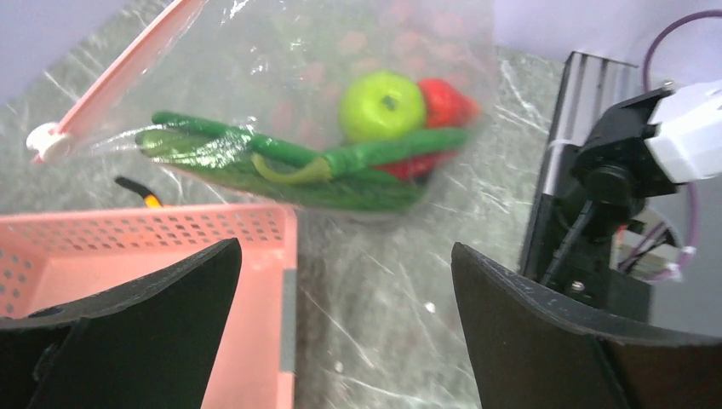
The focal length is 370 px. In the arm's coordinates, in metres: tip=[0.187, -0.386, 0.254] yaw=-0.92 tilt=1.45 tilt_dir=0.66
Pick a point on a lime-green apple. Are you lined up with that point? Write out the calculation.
Lime-green apple: pixel (382, 108)
Where the gripper would land, going straight down: (353, 357)
Offset right in the image ≈ 0.022 m
Offset up in the image ≈ 0.164 m
Image right, in the arm's axes = (cos(yaw), sin(yaw)) = (cos(-0.92), sin(-0.92)) = (0.606, -0.796)
Image up, in the arm's axes = (-sin(yaw), cos(yaw)) = (0.796, 0.606)
Move = offset right * image right + offset up * image up = 0.022 * (0.606, -0.796) + 0.164 * (0.796, 0.606) = (0.144, 0.082) m
New position = tip + move = (0.187, -0.386) + (0.144, 0.082) = (0.331, -0.304) m
Length of the move = sqrt(0.144^2 + 0.082^2) = 0.166 m
Lined up (within 0.02 m)? 0.166 >= 0.02, so no
